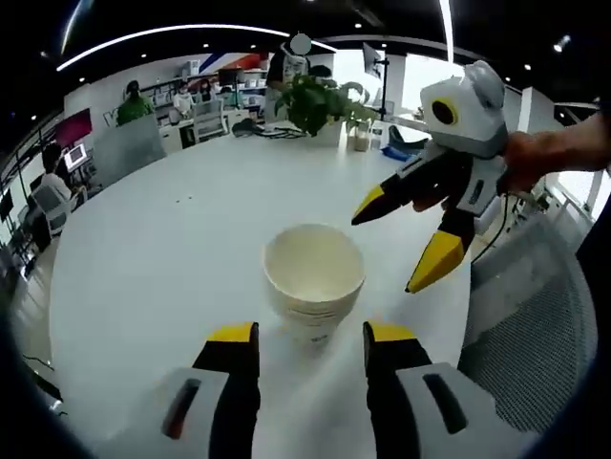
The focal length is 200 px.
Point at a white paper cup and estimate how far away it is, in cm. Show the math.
Pixel: (312, 263)
Edge pixels: (273, 239), (347, 313)
Size in pixels = √((347 - 273)² + (313 - 239)²) = 105 px
Real size ≈ 7.6 cm
Depth = focal length · real size / size in pixels = 200 · 7.6 / 105 = 14.5 cm
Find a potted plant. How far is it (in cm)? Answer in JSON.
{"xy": [317, 105], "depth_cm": 60.5}
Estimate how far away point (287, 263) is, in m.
0.15
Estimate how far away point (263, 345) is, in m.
0.19
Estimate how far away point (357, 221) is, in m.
0.21
